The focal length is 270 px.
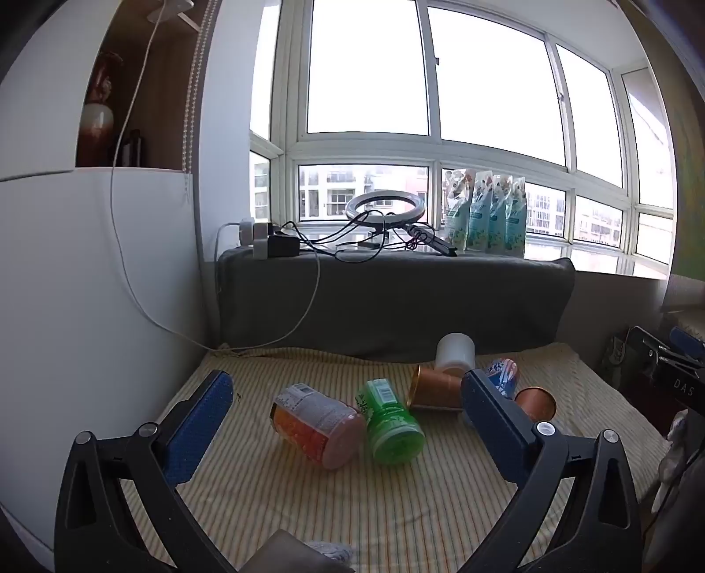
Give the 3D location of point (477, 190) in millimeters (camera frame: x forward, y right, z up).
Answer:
(627, 345, 272)

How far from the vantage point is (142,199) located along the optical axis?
33.4cm

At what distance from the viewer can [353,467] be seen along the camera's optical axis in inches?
11.04

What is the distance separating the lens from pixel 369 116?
43.06 inches

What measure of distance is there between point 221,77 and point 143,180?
38.4 centimetres

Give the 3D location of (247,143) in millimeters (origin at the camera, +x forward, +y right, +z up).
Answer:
(706, -308, 460)

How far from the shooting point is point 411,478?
0.260 metres

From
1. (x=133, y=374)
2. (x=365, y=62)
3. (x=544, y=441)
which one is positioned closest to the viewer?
(x=544, y=441)

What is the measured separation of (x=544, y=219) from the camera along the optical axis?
3.973ft

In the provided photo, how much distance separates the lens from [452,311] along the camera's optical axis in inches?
20.82

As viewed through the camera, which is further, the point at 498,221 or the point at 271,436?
the point at 498,221

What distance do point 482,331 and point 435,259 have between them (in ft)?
0.645

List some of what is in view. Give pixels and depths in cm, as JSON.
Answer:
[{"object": "orange cup", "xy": [438, 388], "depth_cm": 34.9}, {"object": "green cup", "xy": [390, 424], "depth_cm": 28.0}]

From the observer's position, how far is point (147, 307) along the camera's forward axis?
1.208ft

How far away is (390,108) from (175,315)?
124.2 cm

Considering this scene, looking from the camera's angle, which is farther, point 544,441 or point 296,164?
point 296,164

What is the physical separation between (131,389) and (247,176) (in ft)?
2.208

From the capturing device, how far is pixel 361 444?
1.047 ft
